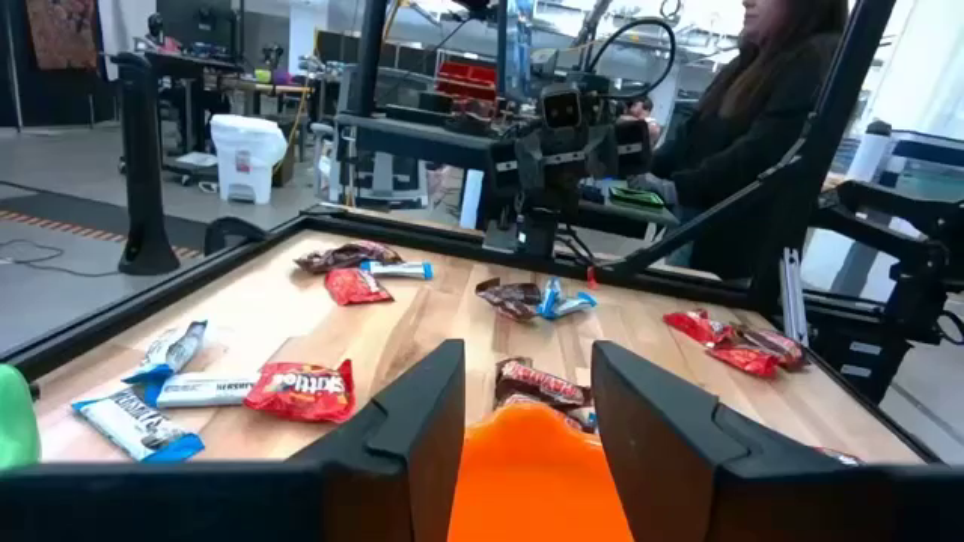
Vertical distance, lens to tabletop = 24.1 centimetres
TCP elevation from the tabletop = 18.7 centimetres
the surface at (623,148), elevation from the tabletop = 20.9 centimetres
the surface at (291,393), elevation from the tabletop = 1.5 centimetres
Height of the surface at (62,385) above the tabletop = 0.0 centimetres
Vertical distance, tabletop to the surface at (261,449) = 0.0 centimetres
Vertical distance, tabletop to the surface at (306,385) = 1.6 centimetres
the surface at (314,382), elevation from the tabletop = 1.7 centimetres
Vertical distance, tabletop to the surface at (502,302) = 1.5 centimetres
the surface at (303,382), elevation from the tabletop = 1.7 centimetres
